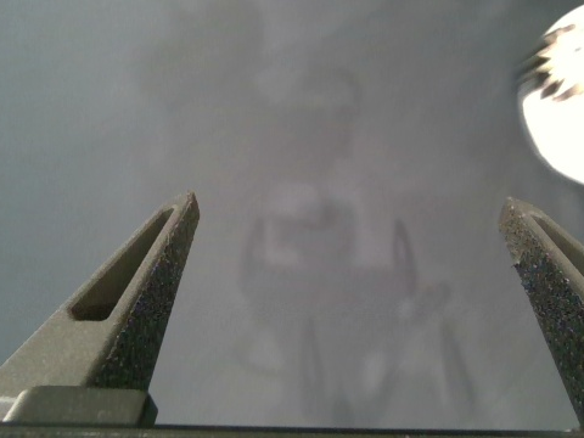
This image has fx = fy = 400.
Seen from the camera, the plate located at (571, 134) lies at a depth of 28.0 cm.
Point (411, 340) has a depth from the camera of 30.3 cm.
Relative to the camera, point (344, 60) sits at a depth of 29.5 cm.
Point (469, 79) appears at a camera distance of 29.0 cm.
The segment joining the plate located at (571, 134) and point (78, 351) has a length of 33.4 cm.
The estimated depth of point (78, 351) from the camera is 7.2 cm.
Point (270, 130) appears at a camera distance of 30.0 cm.
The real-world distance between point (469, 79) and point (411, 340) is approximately 20.5 cm.
